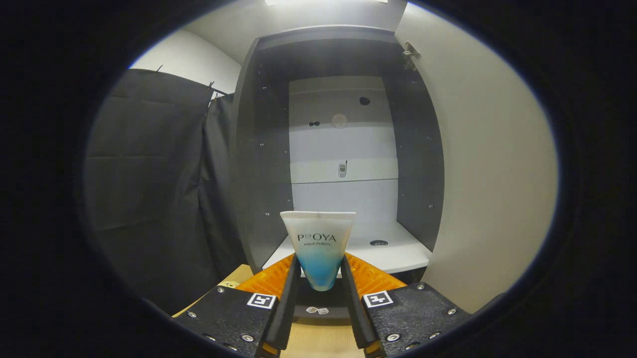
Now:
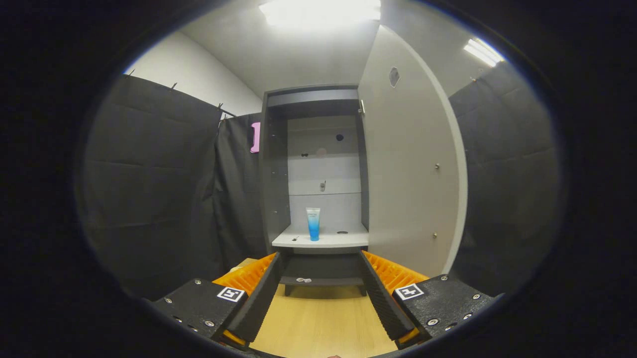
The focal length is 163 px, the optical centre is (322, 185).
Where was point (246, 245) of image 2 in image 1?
[240, 246]
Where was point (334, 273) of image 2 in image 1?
hidden
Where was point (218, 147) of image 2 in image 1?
[205, 129]
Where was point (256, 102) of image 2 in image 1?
hidden
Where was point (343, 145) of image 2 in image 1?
[370, 111]
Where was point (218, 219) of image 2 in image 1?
[206, 215]
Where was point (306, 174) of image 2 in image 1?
[317, 151]
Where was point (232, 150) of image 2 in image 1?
[222, 131]
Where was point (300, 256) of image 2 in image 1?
hidden
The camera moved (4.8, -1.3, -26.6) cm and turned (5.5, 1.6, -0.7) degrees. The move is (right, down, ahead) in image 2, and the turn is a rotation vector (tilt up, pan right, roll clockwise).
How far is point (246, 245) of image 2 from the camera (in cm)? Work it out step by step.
In image 1: (240, 246)
Lens distortion: too large to triangulate
Depth ≈ 101.6 cm
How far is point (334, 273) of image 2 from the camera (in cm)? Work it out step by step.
In image 1: hidden, so can't triangulate
Depth ≈ 55.2 cm
